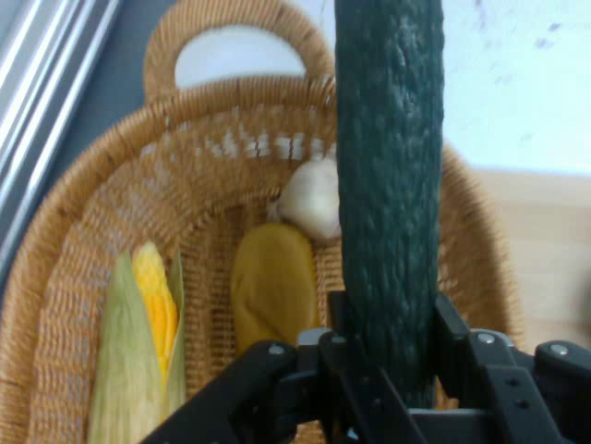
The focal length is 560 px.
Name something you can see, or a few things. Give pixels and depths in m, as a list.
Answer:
- cucumber (388, 185): 0.146 m
- basket (84, 232): 0.334 m
- garlic bulb (313, 198): 0.311 m
- yellow-brown vegetable (272, 288): 0.292 m

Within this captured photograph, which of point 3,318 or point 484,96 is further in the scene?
point 484,96

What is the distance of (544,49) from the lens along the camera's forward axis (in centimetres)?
38.7

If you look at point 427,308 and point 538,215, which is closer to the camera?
point 427,308

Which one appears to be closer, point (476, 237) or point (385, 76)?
point (385, 76)

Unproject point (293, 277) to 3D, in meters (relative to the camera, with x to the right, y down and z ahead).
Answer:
(-0.002, 0.030, 0.295)

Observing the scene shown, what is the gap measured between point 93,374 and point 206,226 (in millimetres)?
112

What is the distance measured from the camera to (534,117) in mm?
374

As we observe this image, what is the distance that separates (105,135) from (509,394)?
27.2 centimetres

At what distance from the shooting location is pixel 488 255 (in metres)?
0.273

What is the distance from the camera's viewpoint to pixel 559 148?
1.197 ft

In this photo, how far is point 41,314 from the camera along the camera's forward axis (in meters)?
0.313

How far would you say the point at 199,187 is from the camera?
362 mm

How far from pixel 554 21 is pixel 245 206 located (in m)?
0.251

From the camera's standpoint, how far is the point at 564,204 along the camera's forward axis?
0.350m

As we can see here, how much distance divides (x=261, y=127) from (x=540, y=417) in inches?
10.56

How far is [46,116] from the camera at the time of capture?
21.59 inches

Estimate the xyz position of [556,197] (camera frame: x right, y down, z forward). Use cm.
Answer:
(16.3, -1.5, 35.2)
